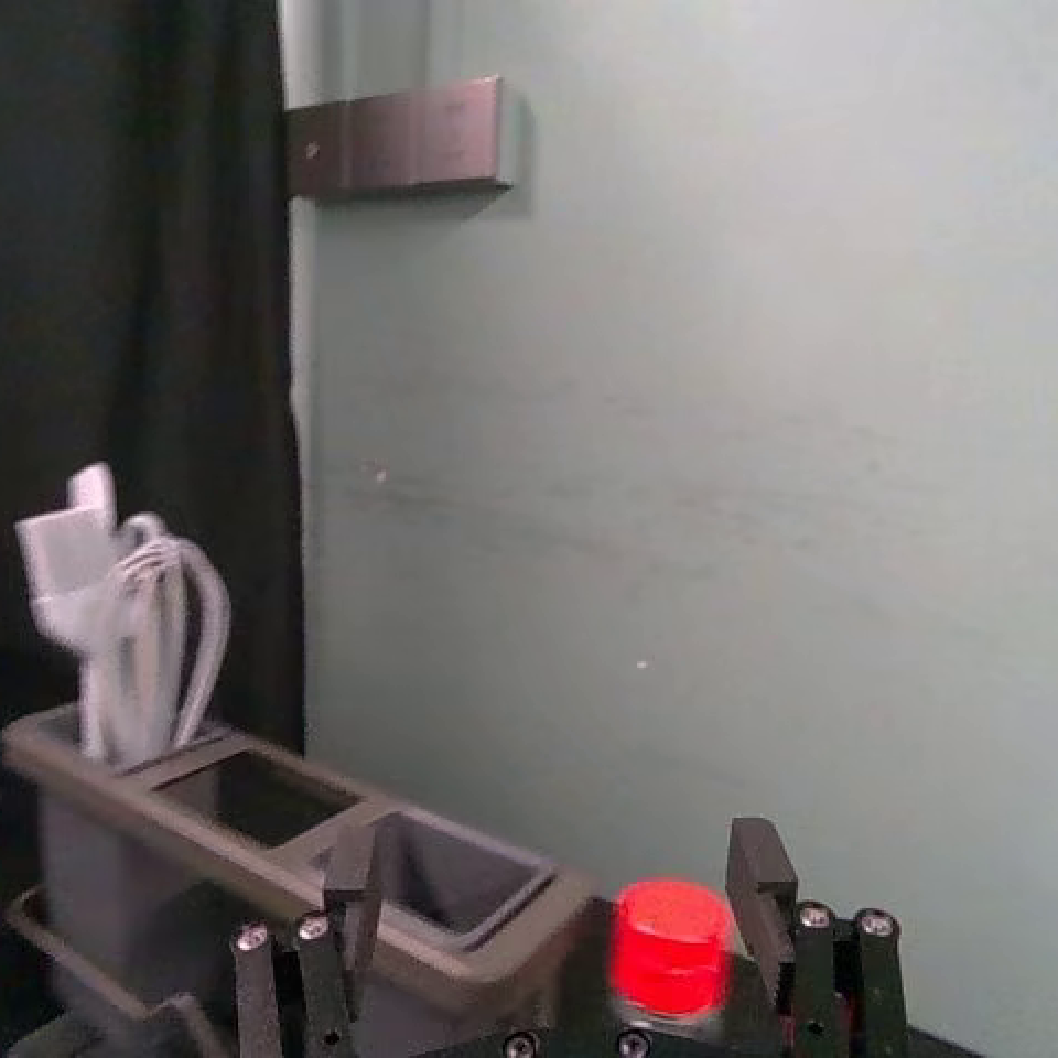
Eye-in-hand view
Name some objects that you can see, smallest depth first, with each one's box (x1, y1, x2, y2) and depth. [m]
1. bottle with red cap: [611, 879, 732, 1040], 0.219 m
2. white cable: [18, 463, 229, 767], 0.326 m
3. gray plastic organizer: [2, 705, 591, 1058], 0.327 m

